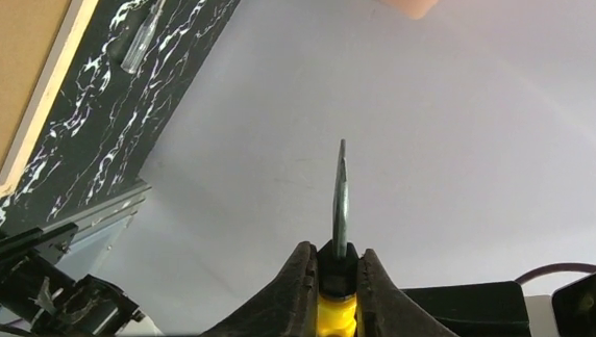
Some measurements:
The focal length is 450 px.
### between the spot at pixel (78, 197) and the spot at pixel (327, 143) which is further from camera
the spot at pixel (327, 143)

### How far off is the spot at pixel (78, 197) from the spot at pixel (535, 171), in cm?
65.3 cm

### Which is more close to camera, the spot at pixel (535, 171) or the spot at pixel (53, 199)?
the spot at pixel (53, 199)

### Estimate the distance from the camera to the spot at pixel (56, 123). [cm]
43.5 cm

